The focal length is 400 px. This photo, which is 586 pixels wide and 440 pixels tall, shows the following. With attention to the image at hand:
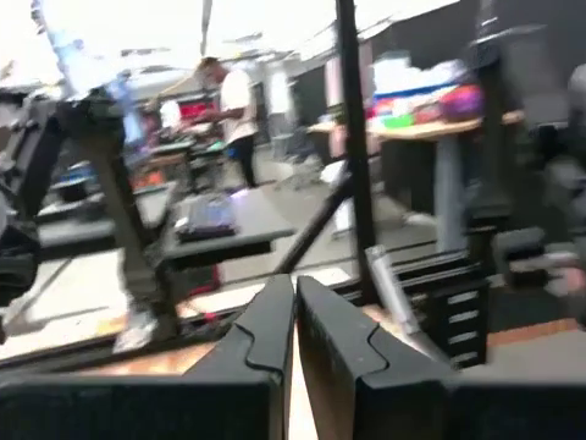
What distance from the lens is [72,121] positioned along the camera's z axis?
44.9 centimetres

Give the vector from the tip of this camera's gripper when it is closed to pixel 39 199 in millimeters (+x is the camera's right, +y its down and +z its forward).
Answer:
(-269, -41, 286)

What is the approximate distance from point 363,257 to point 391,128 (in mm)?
1774

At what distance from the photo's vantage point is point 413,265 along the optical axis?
0.81 meters

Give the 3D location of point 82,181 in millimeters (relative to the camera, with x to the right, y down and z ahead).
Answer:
(-689, -126, 1235)

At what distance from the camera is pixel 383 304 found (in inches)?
27.28

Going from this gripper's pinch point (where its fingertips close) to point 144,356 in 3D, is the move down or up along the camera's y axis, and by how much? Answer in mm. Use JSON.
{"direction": "down", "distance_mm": 203}

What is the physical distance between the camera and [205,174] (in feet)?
13.31

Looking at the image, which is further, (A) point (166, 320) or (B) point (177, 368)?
(A) point (166, 320)

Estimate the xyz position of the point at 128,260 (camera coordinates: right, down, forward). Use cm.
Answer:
(-25.0, 6.2, 58.0)

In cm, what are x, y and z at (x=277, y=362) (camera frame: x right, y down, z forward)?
(-0.2, 2.2, 6.1)

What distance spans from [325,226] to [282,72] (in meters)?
4.52

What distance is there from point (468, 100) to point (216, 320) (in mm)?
2015

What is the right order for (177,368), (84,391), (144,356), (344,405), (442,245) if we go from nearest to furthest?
(84,391) < (344,405) < (177,368) < (144,356) < (442,245)

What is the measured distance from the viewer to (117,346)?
2.046 ft

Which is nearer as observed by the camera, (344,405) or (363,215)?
(344,405)

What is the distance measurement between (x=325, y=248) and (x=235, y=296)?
2515 mm

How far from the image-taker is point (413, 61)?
3227mm

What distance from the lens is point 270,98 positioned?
4.85m

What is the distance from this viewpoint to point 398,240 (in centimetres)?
318.1

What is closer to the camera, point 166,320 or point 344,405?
point 344,405

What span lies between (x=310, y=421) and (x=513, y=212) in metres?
0.50

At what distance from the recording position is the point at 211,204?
1220 mm

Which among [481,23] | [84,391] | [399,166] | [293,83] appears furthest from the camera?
[293,83]

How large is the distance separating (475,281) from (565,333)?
155.2cm

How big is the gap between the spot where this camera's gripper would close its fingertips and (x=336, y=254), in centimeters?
303.4

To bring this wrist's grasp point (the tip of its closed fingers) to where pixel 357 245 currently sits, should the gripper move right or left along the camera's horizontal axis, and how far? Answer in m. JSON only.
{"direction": "right", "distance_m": 0.107}
